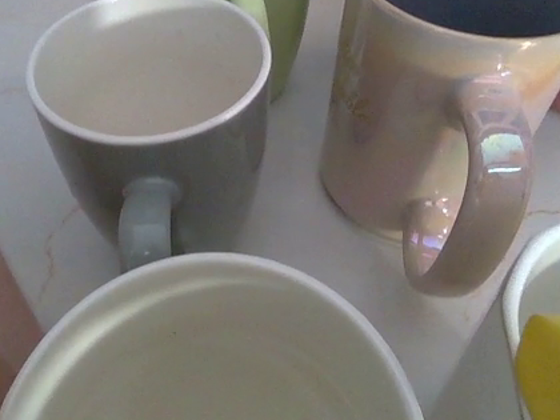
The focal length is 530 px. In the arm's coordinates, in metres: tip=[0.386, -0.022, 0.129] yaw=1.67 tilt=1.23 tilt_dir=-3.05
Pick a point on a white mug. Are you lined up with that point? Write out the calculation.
White mug: pixel (220, 366)
Spot straight below the gripper: below the image
Offset right in the image ≈ -0.008 m
Offset up in the image ≈ 0.018 m
Image right, in the arm's axes = (cos(yaw), sin(yaw)) = (cos(1.67), sin(1.67)) = (-0.099, 0.995)
Image up, in the arm's axes = (-sin(yaw), cos(yaw)) = (-0.995, -0.099)
Move = offset right · image right + offset up · image up = -0.008 · (-0.099, 0.995) + 0.018 · (-0.995, -0.099) = (-0.017, -0.010) m
New position = tip + move = (0.386, -0.022) + (-0.017, -0.010) = (0.369, -0.032) m
Length of the move = √((-0.017)² + (-0.010)²) = 0.01972 m
Lined up (within 0.02 m)? 0.01972 < 0.02, so yes
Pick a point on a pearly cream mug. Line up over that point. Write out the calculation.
Pearly cream mug: pixel (459, 71)
Spot straight below the gripper: below the image
Offset right in the image ≈ 0.065 m
Offset up in the image ≈ 0.091 m
Image right, in the arm's axes = (cos(yaw), sin(yaw)) = (cos(1.67), sin(1.67)) = (-0.099, 0.995)
Image up, in the arm's axes = (-sin(yaw), cos(yaw)) = (-0.995, -0.099)
Move = offset right · image right + offset up · image up = 0.065 · (-0.099, 0.995) + 0.091 · (-0.995, -0.099) = (-0.097, 0.056) m
New position = tip + move = (0.386, -0.022) + (-0.097, 0.056) = (0.289, 0.034) m
Length of the move = √((-0.097)² + 0.056²) = 0.112 m
Lined up before the move (within 0.02 m)? 0.112 ≥ 0.02, so no
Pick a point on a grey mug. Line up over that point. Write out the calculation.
Grey mug: pixel (154, 116)
Spot straight below the gripper: below the image
Offset right in the image ≈ -0.038 m
Offset up in the image ≈ 0.120 m
Image right, in the arm's axes = (cos(yaw), sin(yaw)) = (cos(1.67), sin(1.67)) = (-0.099, 0.995)
Image up, in the arm's axes = (-sin(yaw), cos(yaw)) = (-0.995, -0.099)
Move = offset right · image right + offset up · image up = -0.038 · (-0.099, 0.995) + 0.120 · (-0.995, -0.099) = (-0.116, -0.050) m
New position = tip + move = (0.386, -0.022) + (-0.116, -0.050) = (0.270, -0.072) m
Length of the move = √((-0.116)² + (-0.050)²) = 0.126 m
Lined up before the move (within 0.02 m)? 0.126 ≥ 0.02, so no
